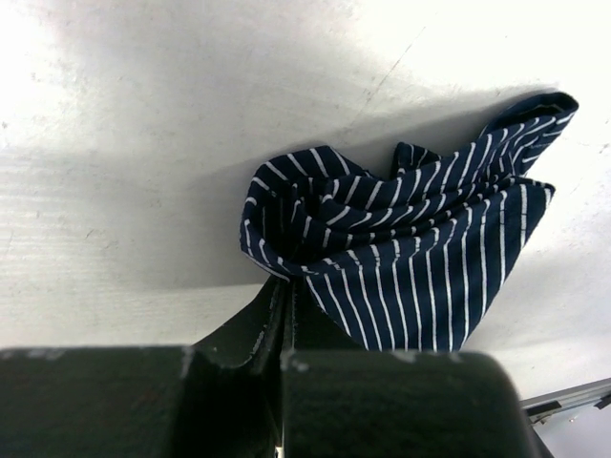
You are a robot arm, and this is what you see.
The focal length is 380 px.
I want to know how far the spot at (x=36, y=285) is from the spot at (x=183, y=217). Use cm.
Around 5.1 centimeters.

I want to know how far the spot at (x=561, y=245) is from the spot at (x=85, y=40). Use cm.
Around 24.5 centimeters.

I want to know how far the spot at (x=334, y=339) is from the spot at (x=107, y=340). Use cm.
Around 10.7 centimeters.

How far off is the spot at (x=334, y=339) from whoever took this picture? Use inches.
Roughly 3.2 inches.

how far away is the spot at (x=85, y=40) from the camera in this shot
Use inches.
3.1 inches from the camera.

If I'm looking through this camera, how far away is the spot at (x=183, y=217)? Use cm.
Approximately 11.8 centimeters.

